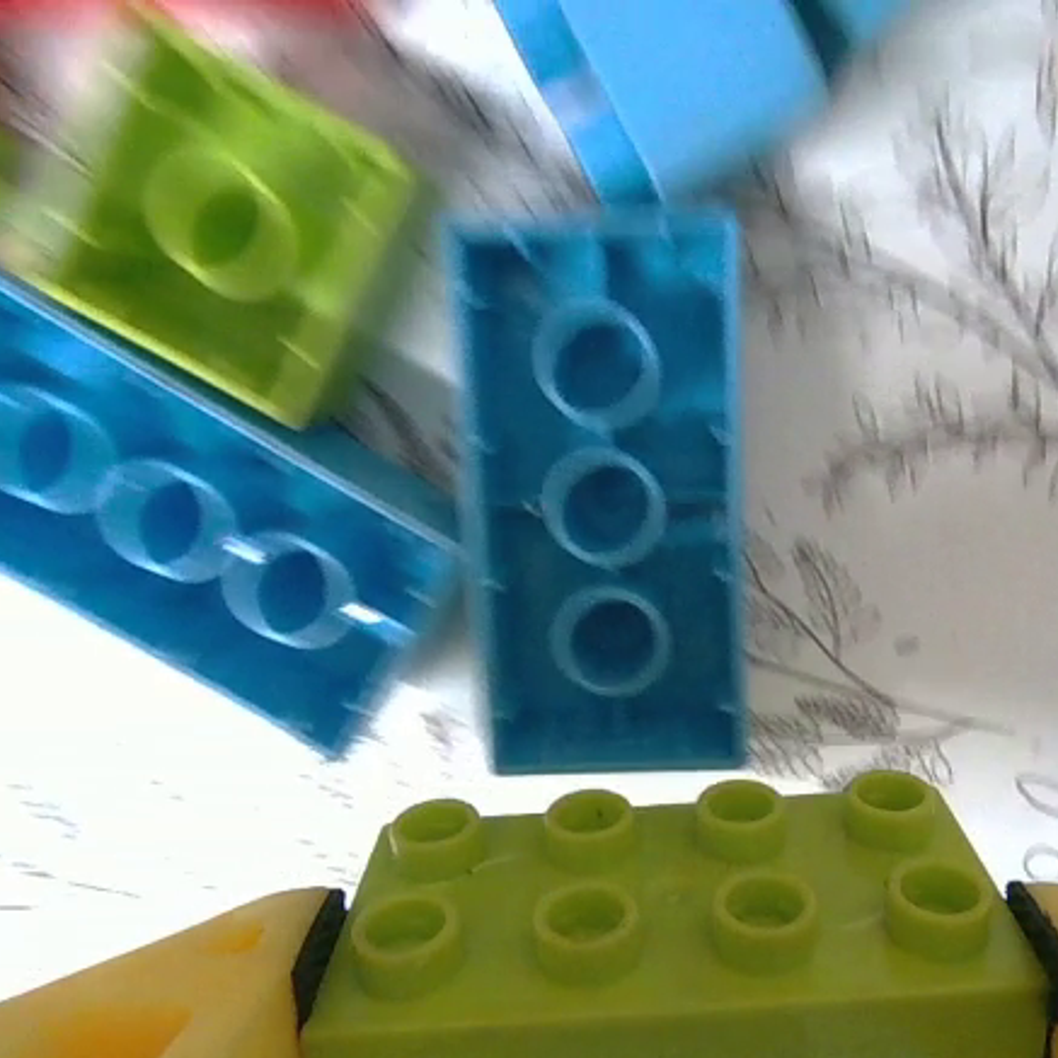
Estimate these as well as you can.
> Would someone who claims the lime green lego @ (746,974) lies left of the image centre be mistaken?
yes
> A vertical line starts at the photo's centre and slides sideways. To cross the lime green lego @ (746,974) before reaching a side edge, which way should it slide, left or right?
right
